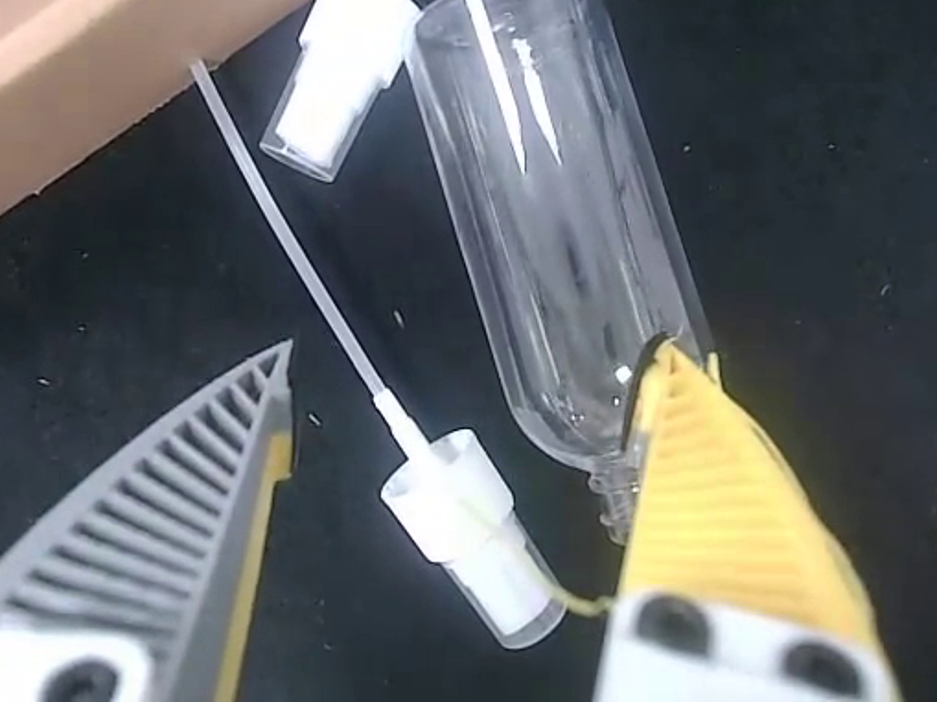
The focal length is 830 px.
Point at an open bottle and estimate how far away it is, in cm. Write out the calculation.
Pixel: (558, 205)
Edges: (472, 284), (674, 221)
Size in pixels = √((674 - 472)² + (284 - 221)²) = 212 px
Actual size ≈ 4.2 cm
Depth = focal length · actual size / size in pixels = 830 · 4.2 / 212 = 16.4 cm
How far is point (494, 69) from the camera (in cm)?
16.6
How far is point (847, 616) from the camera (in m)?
0.079
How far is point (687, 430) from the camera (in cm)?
11.0
